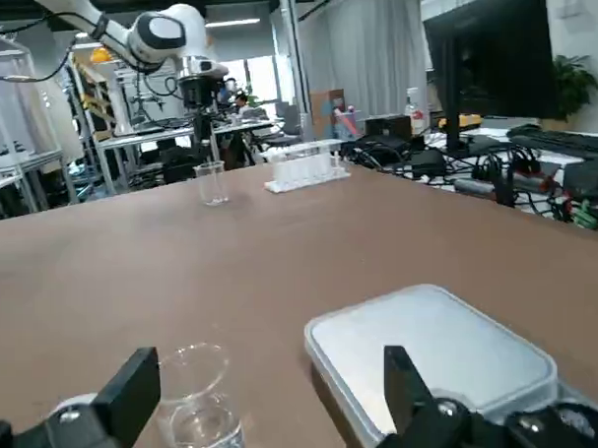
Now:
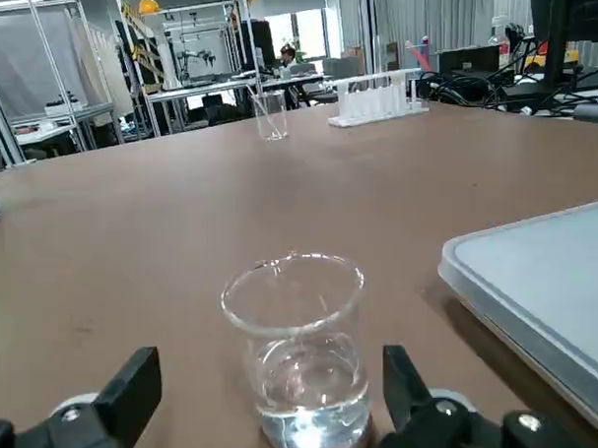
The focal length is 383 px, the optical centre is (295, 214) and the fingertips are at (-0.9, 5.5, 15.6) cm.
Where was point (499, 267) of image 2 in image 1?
[337, 344]
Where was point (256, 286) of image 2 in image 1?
[171, 367]
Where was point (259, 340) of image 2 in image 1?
[168, 407]
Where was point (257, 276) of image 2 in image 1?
[171, 361]
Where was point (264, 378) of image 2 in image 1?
[173, 431]
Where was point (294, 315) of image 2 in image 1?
[190, 387]
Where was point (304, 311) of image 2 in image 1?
[197, 383]
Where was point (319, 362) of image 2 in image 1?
[212, 415]
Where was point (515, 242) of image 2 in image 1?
[355, 322]
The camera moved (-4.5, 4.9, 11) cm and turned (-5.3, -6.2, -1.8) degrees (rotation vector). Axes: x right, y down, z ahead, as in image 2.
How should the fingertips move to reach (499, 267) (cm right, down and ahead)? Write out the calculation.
Same point in image 1: (337, 344)
Lens distortion: small
With the camera's turn undone = (337, 344) rotated by (5.3, 6.2, 1.8) degrees = (374, 309)
Parallax in x = 374 - 499 = -125 px
Pixels from centre = 374 - 295 = 79 px
Depth = (focal length · move right - pixels from centre · move ahead) / parallax = (383 · (-4.5) - 79 · 11) / (-125) = (-1723.5 - 869) / (-125) = -2592.5 / (-125) = 20.7 cm
Right of the camera = (x - centre x) · depth / focal length = (499 - 295) · 20.7 / 383 = 11.0 cm
Down from the camera = (y - centre y) · depth / focal length = (267 - 214) · 20.7 / 383 = 2.9 cm
From the fingertips = (right, down, depth) - fingertips = (11.0, 2.9, 20.7) - (-0.9, 5.5, 15.6) = (11.9, -2.6, 5.1) cm
Between the fingers? no
